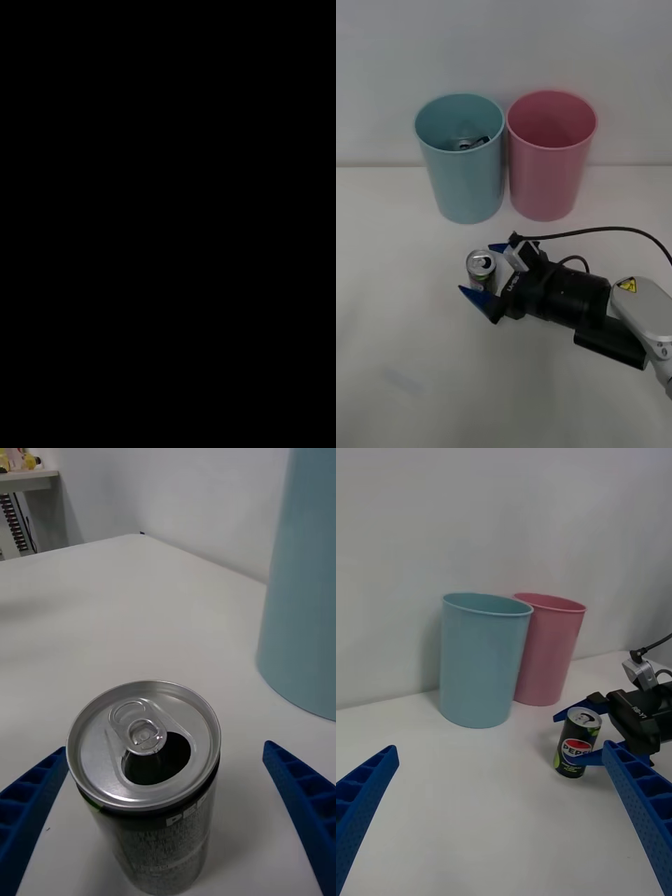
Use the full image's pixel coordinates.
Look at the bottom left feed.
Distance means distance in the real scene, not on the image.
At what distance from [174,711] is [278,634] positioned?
0.158m

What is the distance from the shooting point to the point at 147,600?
41.0 centimetres

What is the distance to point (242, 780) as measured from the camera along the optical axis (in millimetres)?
188

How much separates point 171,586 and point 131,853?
40.5cm

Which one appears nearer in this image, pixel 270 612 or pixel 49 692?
pixel 270 612

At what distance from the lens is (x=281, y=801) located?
0.576ft

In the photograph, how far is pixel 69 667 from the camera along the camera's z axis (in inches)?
11.64

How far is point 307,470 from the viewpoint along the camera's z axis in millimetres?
156

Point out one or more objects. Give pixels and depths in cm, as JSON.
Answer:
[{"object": "can", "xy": [146, 777], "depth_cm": 8.7}]

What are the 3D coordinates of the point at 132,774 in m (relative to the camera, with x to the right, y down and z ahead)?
(-0.010, 0.032, 0.087)

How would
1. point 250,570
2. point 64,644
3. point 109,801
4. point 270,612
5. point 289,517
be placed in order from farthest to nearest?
point 250,570 > point 64,644 > point 270,612 > point 289,517 > point 109,801

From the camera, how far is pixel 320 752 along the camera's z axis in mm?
201

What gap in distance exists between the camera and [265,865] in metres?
0.150

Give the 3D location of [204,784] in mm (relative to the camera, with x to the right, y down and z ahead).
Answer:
(12, 34, 84)

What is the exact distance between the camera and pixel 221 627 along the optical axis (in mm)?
341

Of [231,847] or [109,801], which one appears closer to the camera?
[109,801]

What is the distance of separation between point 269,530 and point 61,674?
35.8cm

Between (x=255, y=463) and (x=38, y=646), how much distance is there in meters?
0.390
